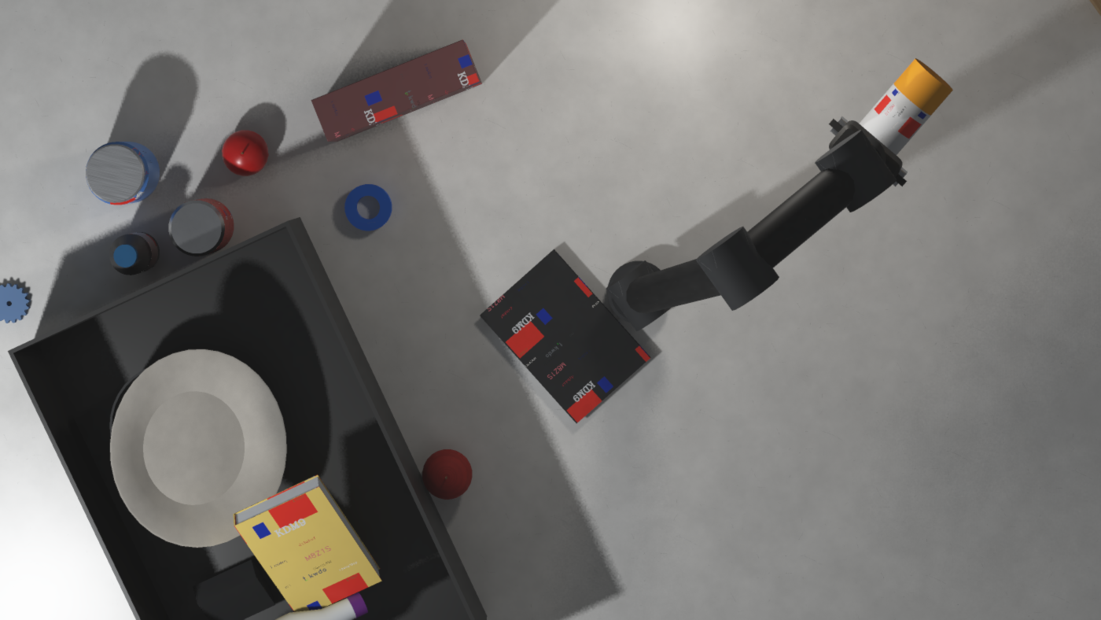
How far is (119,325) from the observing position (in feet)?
11.67

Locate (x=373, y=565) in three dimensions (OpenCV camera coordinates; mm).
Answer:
(-233, 335, 3447)

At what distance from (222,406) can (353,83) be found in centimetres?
46.0

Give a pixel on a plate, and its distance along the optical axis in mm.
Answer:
(197, 446), 3430 mm

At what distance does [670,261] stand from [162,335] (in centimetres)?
69.6

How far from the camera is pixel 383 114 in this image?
338.5cm

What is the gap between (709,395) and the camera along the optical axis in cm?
356.8

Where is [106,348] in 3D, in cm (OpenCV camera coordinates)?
(-60.2, 5.3, 355.9)

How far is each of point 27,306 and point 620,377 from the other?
0.81 metres

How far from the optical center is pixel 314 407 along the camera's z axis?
3.56 metres

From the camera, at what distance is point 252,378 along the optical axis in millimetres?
3465

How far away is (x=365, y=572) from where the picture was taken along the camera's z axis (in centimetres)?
343.6

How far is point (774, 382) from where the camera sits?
11.702 feet

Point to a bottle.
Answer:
(134, 253)

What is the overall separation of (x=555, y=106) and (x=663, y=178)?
17.5cm

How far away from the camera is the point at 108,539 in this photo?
135.46 inches
